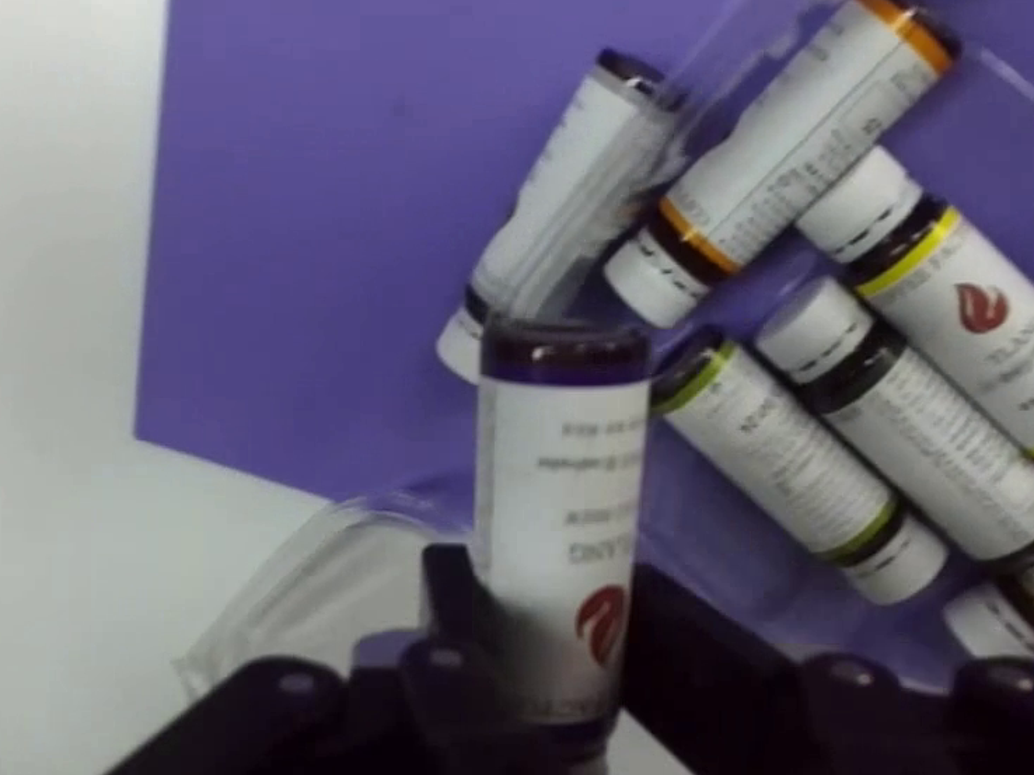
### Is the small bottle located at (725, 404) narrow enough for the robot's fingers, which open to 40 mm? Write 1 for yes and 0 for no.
1

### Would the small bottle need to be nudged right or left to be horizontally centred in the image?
left

